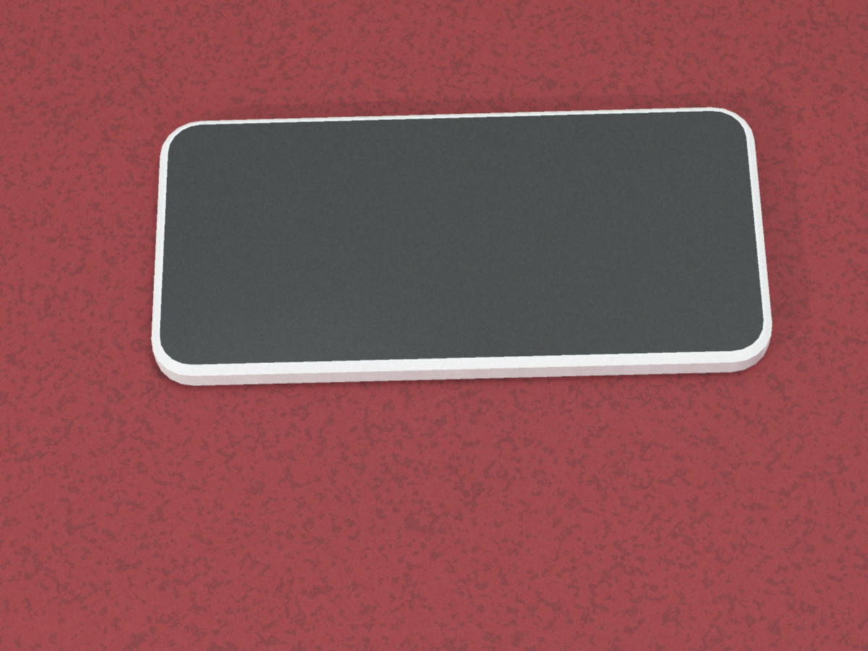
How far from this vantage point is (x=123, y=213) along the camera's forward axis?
1.784 ft

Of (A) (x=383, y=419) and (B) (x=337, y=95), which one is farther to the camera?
(B) (x=337, y=95)

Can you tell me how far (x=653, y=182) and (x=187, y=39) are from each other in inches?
4.87

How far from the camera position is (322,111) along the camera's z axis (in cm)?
55.6

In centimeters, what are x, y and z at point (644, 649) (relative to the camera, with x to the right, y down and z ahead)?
(4.5, 7.0, 49.0)

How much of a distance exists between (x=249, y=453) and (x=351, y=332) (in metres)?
0.04

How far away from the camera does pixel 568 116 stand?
0.54 m

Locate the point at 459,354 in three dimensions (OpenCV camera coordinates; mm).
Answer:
(6, 7, 515)

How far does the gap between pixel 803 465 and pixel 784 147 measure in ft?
0.28

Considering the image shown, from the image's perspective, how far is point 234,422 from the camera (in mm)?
517

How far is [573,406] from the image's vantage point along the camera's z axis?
0.52 m

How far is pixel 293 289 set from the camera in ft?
1.72

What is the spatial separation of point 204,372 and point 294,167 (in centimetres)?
5.7

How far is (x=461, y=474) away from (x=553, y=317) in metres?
0.04

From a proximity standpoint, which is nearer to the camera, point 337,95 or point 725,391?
point 725,391

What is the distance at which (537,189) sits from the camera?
1.753ft

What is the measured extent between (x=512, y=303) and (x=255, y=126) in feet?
0.26

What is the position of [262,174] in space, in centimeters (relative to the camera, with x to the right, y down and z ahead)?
(-4.1, -3.6, 53.8)

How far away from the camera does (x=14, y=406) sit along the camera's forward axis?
52.0 centimetres

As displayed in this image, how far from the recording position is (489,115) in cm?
54.4
